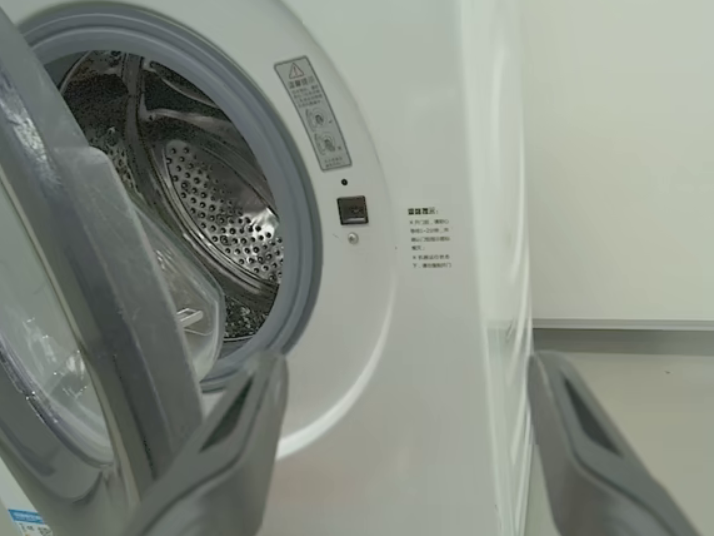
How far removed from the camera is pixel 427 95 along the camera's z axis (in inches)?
17.40

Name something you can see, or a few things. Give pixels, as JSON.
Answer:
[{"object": "steel drum", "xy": [195, 202]}]

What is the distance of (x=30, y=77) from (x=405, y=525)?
19.01 inches

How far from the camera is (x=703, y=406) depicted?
0.990 m

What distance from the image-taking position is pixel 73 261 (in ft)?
0.867

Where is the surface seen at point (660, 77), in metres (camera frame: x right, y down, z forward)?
(0.466, -0.293, 0.975)

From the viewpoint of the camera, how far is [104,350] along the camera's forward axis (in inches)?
10.69

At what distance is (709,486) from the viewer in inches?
31.73

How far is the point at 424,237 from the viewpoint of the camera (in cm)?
47.4

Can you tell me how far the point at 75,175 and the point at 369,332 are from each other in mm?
308

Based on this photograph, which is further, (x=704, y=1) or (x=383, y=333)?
(x=704, y=1)

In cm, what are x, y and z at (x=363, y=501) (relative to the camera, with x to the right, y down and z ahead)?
(0.3, 22.9, 57.9)

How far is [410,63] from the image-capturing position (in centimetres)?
43.7

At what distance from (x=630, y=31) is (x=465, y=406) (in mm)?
733

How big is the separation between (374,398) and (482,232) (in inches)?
6.92

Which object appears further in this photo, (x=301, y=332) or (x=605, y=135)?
(x=605, y=135)

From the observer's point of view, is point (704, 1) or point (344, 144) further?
point (704, 1)

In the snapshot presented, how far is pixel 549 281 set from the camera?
1156 millimetres
